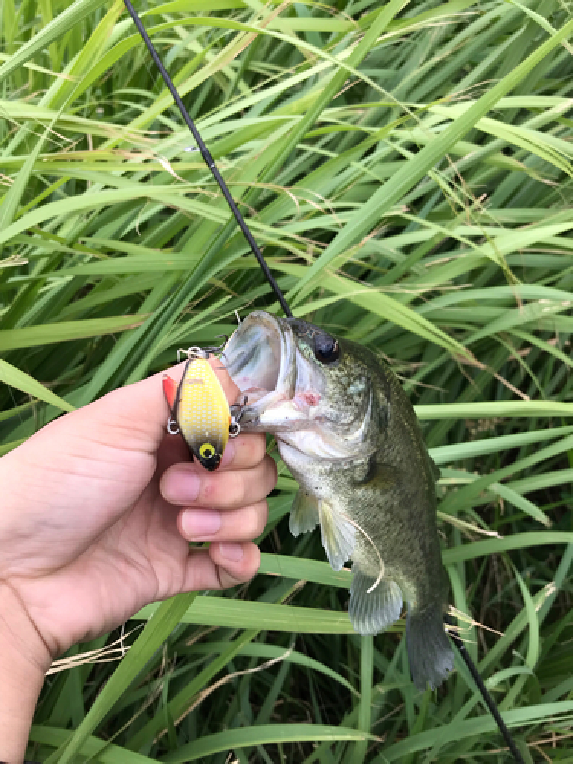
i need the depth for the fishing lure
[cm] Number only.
34.2
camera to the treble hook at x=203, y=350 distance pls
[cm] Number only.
36.6
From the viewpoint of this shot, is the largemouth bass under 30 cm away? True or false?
False.
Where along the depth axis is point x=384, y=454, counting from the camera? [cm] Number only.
41.2
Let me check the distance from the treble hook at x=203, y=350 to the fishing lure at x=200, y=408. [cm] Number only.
3.3
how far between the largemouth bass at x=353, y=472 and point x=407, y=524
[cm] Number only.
5.4
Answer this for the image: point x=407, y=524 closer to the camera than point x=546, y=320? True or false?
True.
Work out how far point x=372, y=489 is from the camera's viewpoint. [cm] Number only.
41.1
